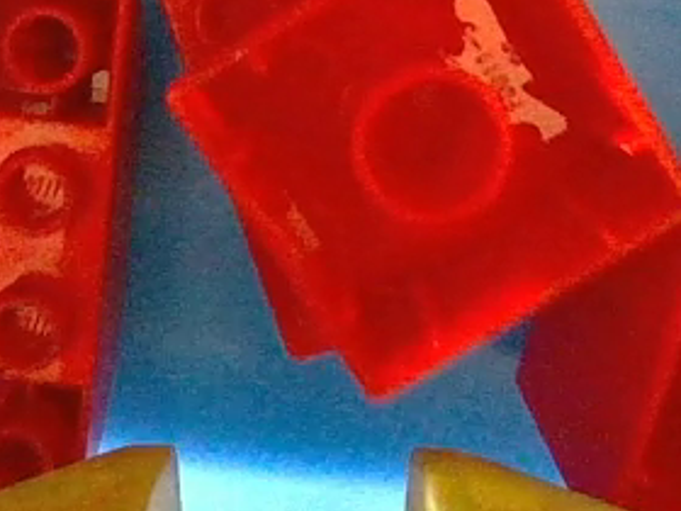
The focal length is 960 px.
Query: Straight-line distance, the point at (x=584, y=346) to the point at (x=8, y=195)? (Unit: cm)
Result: About 6.6 cm
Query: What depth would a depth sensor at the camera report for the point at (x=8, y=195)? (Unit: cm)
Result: About 10.1 cm
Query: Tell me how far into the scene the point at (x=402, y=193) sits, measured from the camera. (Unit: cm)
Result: About 8.3 cm
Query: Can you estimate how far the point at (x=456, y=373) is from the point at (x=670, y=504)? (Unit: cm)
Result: About 4.3 cm
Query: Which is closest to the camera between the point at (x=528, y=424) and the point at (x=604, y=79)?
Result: The point at (x=604, y=79)
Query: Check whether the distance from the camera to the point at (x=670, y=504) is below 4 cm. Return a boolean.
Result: False
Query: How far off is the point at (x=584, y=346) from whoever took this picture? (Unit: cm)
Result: About 11.0 cm
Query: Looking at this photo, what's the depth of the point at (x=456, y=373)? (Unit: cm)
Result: About 13.6 cm
